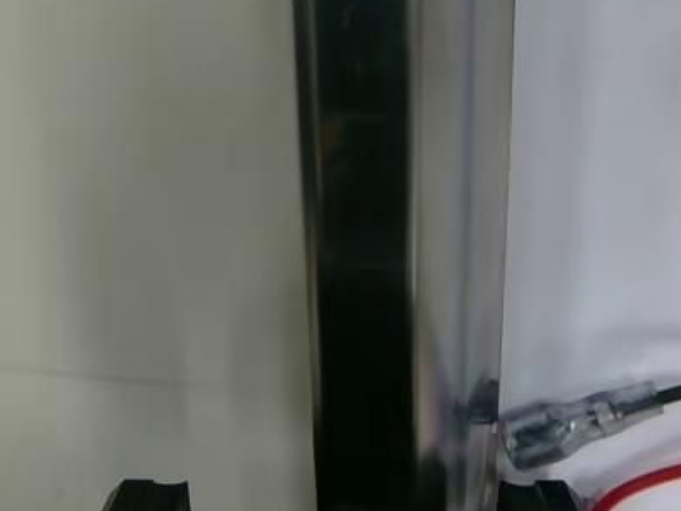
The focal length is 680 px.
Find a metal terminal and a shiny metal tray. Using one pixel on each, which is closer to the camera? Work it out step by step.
Metal terminal: at (578, 422), depth ~ 10.1 cm
Shiny metal tray: at (362, 49), depth ~ 6.0 cm
Compare the depths: 6.0 < 10.1
Closer to the camera: shiny metal tray
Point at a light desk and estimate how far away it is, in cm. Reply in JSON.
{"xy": [118, 49], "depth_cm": 9.4}
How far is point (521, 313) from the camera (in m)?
0.097
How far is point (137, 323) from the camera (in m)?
0.107
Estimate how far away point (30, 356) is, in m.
0.112
